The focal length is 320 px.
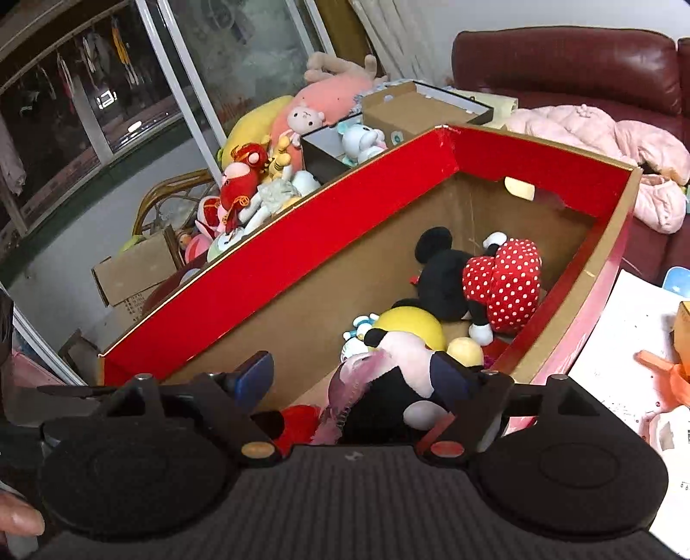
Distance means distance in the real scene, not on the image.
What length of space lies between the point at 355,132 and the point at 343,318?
611mm

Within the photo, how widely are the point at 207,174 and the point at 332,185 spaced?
1642 millimetres

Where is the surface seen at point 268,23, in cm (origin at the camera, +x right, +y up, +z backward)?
(-44.1, 131.3, -121.7)

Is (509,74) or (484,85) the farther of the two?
(484,85)

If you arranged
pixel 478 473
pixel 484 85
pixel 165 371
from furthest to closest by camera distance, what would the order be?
pixel 484 85, pixel 165 371, pixel 478 473

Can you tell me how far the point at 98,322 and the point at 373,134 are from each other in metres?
2.79

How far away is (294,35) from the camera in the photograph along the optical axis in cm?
132.0

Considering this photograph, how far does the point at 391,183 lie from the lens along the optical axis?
14.83 inches

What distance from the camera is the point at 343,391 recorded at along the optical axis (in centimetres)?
27.3

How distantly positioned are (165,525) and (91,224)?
2922 millimetres

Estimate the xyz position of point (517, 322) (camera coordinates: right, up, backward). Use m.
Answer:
(0.189, -0.050, -0.341)

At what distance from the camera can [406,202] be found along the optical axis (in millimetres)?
394

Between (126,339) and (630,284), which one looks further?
(630,284)

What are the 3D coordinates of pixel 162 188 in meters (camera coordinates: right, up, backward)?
(-1.138, 0.543, -1.618)

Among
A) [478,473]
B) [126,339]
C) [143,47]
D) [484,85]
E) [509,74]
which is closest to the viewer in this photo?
[478,473]

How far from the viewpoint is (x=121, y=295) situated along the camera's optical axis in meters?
1.03

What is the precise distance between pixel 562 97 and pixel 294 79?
4.346 ft

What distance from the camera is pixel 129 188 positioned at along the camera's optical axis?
6.843 ft

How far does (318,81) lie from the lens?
1.13 metres

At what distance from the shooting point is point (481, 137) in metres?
0.35

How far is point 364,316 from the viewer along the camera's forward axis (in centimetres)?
44.3

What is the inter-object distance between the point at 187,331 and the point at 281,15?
5.616ft

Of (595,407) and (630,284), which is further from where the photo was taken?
(630,284)
